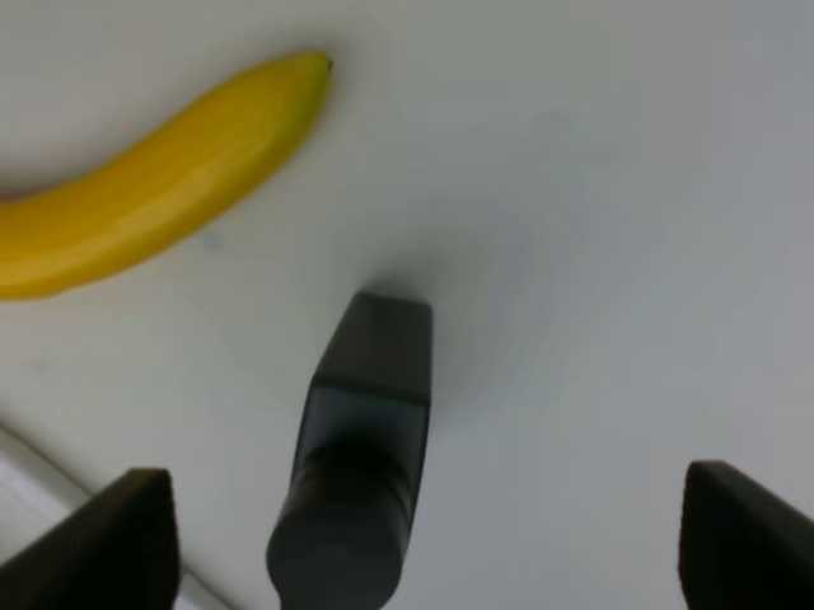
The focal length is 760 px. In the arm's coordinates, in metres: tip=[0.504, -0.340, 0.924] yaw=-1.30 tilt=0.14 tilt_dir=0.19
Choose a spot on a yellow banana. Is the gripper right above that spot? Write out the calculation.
Yellow banana: at (69, 235)
Where the gripper would land: (410, 270)
Offset right in the image ~ -0.120 m
Offset up in the image ~ 0.019 m
Image right, in the arm's axes = (cos(yaw), sin(yaw)) = (cos(-1.30), sin(-1.30)) = (0.267, -0.964)
Image up, in the arm's axes = (-sin(yaw), cos(yaw)) = (0.964, 0.267)
Move = offset right * image right + offset up * image up = -0.120 * (0.267, -0.964) + 0.019 * (0.964, 0.267) = (-0.014, 0.121) m
Target = tip + move = (0.504, -0.340) + (-0.014, 0.121) = (0.490, -0.219) m
Length of the move = sqrt((-0.014)**2 + 0.121**2) = 0.122 m
Lined up (within 0.02 m)? 0.122 >= 0.02, so no
